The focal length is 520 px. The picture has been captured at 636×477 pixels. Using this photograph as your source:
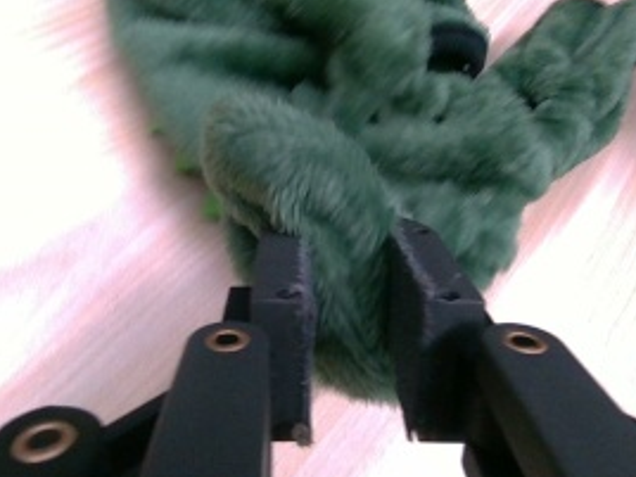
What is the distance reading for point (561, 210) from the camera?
0.221 metres

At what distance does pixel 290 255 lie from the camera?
3.68 inches

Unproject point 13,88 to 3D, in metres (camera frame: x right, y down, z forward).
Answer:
(-0.103, -0.050, 0.168)

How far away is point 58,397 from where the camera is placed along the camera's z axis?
0.132 m

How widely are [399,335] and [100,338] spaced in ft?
0.297

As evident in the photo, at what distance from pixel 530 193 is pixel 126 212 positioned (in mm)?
125

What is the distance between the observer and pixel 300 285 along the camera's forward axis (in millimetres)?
83

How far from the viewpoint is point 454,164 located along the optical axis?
0.506 ft

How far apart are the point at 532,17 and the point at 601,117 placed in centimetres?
13.2

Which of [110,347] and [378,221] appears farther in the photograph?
[110,347]

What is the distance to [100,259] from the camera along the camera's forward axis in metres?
0.151

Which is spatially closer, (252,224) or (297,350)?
(297,350)

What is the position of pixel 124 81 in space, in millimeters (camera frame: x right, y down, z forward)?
(-70, -57, 183)

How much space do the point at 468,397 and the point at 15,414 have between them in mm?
112

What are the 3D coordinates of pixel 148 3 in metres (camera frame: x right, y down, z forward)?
(-0.062, -0.086, 0.184)

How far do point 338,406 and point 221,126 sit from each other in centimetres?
9.0

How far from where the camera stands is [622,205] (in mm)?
234

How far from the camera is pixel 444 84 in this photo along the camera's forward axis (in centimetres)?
16.9

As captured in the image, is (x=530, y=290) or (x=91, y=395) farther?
(x=530, y=290)

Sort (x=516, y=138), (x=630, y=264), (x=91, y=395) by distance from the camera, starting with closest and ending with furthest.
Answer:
(x=91, y=395)
(x=516, y=138)
(x=630, y=264)

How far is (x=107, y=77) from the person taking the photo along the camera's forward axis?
0.598 ft

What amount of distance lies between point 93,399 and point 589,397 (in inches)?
4.68

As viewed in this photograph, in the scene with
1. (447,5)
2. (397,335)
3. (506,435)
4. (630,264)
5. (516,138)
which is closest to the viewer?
(506,435)
